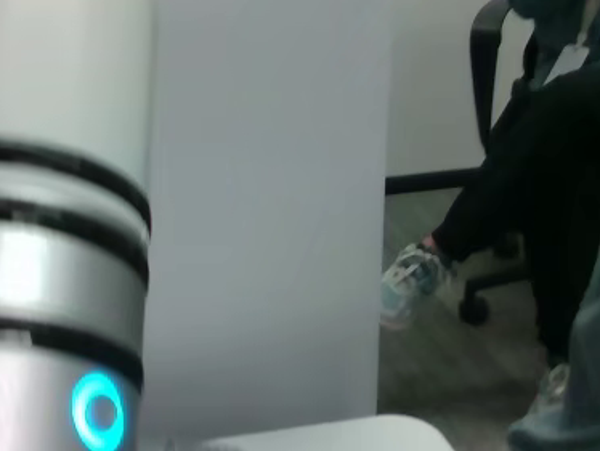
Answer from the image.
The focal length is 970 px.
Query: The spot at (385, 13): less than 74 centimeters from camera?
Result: yes
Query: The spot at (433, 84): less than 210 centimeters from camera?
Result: no
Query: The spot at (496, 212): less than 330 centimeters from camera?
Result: yes
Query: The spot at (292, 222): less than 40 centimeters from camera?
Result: no
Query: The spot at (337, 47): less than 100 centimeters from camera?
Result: yes
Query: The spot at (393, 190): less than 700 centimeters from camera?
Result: yes
